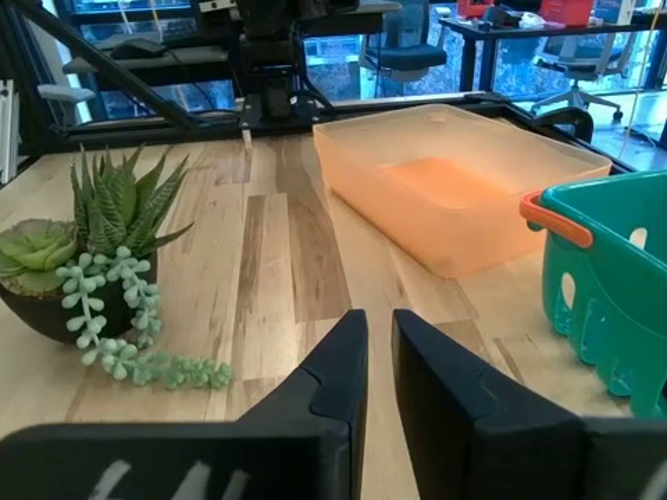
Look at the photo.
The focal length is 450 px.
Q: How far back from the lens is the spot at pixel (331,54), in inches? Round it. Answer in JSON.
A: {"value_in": 128}
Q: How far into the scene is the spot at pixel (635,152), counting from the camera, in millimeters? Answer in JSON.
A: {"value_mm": 2821}
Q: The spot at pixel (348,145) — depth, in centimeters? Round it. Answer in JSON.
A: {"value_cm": 55}
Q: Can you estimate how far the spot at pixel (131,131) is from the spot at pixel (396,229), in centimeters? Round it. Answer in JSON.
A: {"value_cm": 51}
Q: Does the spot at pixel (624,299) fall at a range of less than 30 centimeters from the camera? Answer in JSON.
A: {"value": true}
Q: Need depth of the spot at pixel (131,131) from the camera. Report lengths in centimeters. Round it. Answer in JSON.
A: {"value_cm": 71}
